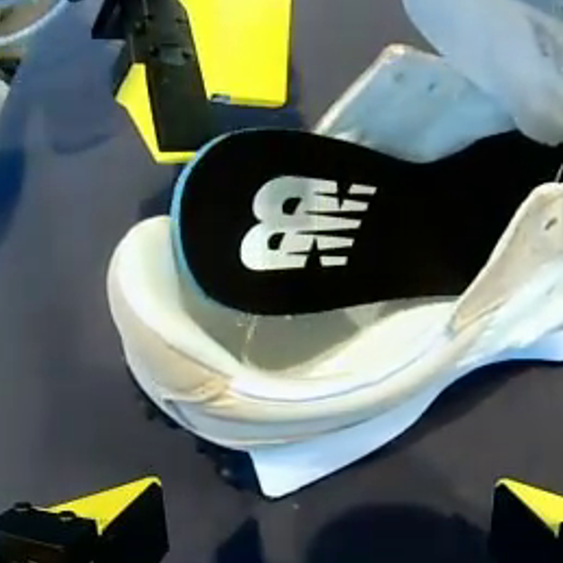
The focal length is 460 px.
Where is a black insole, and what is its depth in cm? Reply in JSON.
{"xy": [394, 227], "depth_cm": 16.4}
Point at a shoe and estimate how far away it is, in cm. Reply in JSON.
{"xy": [303, 394], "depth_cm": 12.0}
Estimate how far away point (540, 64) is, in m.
0.110
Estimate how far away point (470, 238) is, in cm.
17.9
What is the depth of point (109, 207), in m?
0.270
